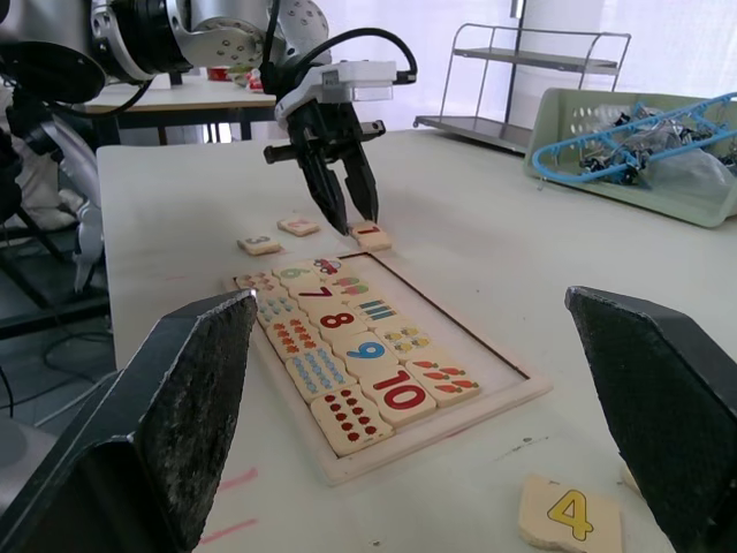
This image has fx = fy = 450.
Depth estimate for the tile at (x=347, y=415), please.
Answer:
Estimated at 0.21 meters.
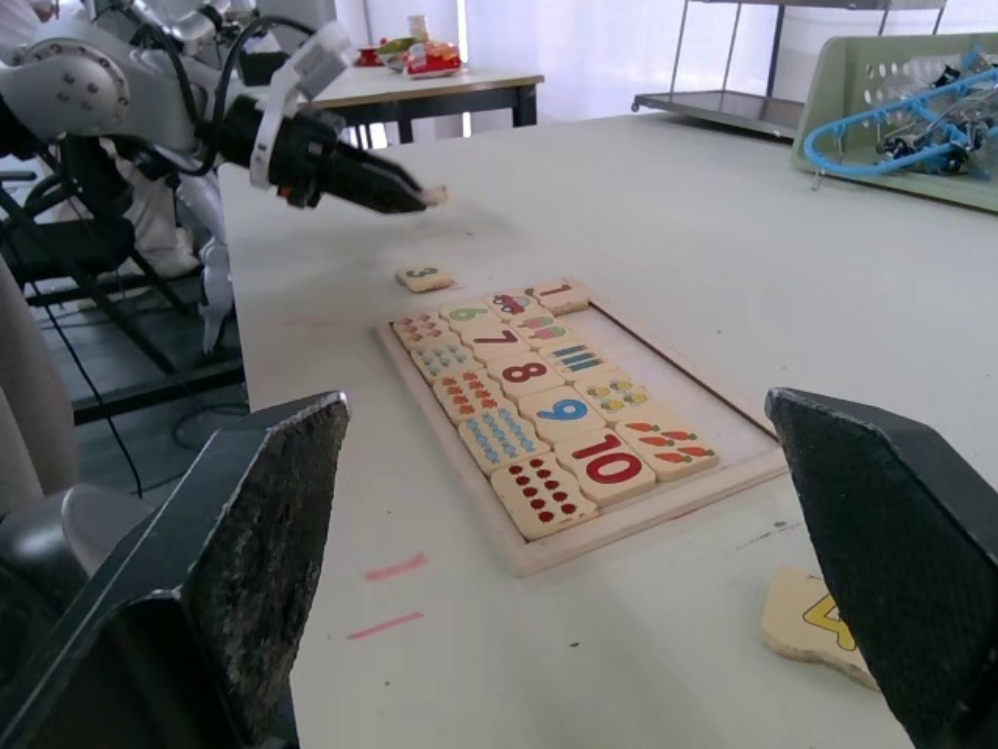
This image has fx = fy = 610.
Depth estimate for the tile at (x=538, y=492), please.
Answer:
Estimated at 0.22 meters.
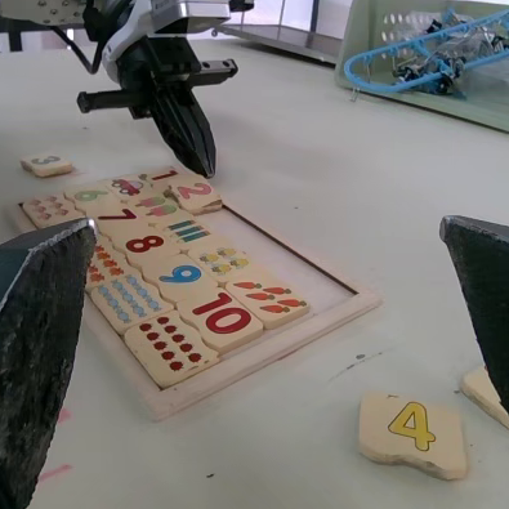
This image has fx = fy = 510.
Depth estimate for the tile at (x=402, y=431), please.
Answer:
Estimated at 0.18 meters.
